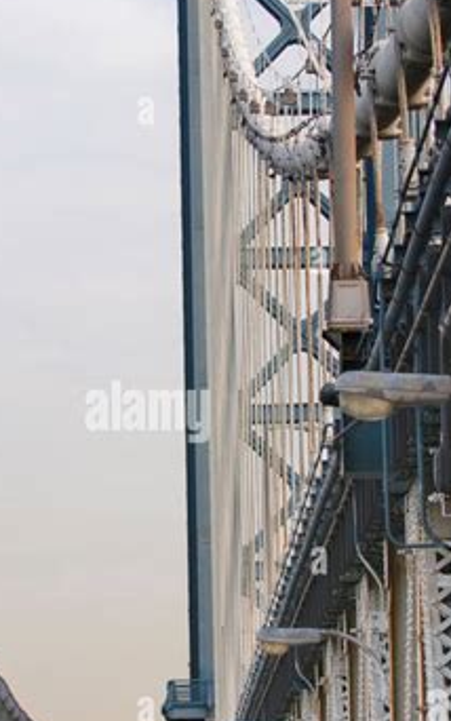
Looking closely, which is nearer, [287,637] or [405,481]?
[405,481]

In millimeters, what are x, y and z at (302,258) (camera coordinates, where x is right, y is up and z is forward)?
(1267, 1684, 52008)

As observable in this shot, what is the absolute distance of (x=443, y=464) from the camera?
73.0 feet

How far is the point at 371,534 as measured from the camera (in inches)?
1384

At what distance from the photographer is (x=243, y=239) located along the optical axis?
70.2 m

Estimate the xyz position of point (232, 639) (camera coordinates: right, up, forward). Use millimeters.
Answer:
(189, -7036, 79150)

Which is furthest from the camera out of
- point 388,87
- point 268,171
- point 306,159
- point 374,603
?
point 268,171

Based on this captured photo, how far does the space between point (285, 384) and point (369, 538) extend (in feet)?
86.1

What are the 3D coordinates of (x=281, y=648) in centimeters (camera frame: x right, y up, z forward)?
(74, -382, 4168)

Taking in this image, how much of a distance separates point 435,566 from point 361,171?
25.7ft

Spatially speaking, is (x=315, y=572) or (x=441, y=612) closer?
(x=441, y=612)

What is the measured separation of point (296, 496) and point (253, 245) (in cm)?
1598

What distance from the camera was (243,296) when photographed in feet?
236

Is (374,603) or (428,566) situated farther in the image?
(374,603)

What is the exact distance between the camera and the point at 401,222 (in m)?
28.1

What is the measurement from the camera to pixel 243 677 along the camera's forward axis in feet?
225

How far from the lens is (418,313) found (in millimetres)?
23490

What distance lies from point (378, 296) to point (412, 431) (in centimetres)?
274

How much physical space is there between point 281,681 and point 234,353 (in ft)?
65.3

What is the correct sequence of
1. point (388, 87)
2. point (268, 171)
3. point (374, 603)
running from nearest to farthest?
point (388, 87) < point (374, 603) < point (268, 171)

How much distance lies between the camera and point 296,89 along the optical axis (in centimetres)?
5113

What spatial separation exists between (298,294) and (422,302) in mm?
27798

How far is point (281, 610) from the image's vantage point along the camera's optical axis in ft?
157
